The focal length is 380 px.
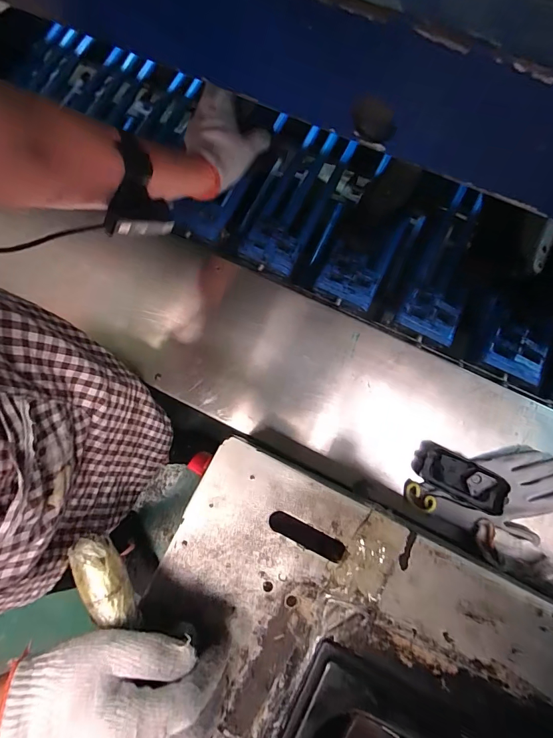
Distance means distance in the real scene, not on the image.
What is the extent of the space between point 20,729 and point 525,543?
54.5 cm

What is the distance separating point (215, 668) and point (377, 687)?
155 millimetres

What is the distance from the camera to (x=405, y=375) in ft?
1.82

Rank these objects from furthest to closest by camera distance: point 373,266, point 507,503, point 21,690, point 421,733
point 373,266 → point 507,503 → point 421,733 → point 21,690

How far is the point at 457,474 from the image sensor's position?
0.50 metres

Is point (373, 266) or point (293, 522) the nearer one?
point (293, 522)

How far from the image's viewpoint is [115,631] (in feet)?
0.93

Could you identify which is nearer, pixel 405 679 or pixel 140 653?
pixel 140 653

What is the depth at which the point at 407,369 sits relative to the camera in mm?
556

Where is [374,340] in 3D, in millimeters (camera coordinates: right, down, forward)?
(145, -43, 565)

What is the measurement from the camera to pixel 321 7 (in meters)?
0.19

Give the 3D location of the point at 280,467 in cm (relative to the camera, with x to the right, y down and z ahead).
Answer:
(0.4, 9.9, 38.6)

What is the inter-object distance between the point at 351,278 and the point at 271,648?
0.50 metres

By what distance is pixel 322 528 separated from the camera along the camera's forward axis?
0.37 m

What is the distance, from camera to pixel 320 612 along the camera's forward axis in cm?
35.8

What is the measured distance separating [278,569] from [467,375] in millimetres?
378

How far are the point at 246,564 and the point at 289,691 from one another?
0.11 meters

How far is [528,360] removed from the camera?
58.7 centimetres

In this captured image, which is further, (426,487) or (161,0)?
(426,487)

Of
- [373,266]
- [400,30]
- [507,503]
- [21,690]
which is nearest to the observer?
[400,30]

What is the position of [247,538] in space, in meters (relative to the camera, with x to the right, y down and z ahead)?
(-0.028, 0.165, 0.372)

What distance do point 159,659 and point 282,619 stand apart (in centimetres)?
12.7

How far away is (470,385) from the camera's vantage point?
54.8 centimetres
